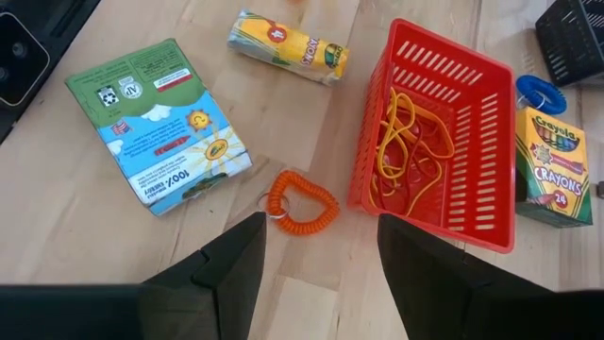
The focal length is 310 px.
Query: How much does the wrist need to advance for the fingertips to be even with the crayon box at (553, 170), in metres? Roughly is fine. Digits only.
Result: 0.16
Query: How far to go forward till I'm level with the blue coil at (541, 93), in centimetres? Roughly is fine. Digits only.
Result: 24
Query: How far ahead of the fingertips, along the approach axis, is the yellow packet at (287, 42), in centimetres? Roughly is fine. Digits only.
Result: 16
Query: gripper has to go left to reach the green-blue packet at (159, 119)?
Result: yes
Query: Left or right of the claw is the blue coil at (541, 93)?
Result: right
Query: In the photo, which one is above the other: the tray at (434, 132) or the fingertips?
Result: the tray at (434, 132)
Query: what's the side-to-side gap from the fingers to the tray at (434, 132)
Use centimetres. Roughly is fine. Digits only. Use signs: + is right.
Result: +11
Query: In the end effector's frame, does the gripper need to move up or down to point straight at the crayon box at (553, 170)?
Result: down
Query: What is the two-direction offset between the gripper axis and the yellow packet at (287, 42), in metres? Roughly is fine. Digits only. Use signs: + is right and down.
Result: [-0.02, -0.07]
